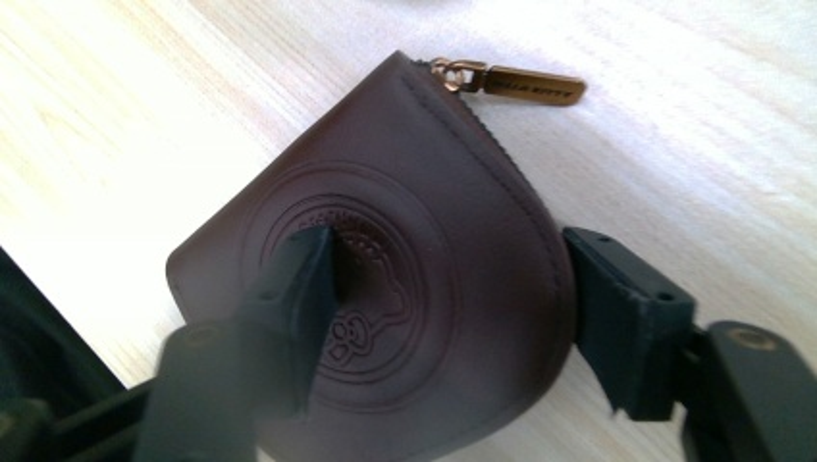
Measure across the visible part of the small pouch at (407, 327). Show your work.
Physical size: about 8.6 cm
Edges: (270, 165), (494, 430)
Apparent size = sqrt((494 - 270)^2 + (430 - 165)^2) = 347 px
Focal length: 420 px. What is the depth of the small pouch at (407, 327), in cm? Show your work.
Depth = focal length * physical size / apparent size = 420 * 8.6 / 347 = 10.4 cm
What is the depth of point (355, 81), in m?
0.122
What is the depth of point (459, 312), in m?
0.096
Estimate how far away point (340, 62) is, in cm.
12.3
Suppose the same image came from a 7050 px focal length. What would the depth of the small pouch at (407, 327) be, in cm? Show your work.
Depth = focal length * physical size / apparent size = 7050 * 8.6 / 347 = 174.7 cm
